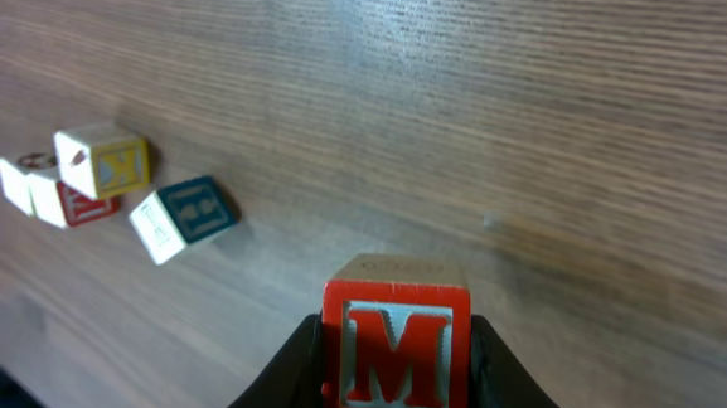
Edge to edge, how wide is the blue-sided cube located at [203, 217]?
27 mm.
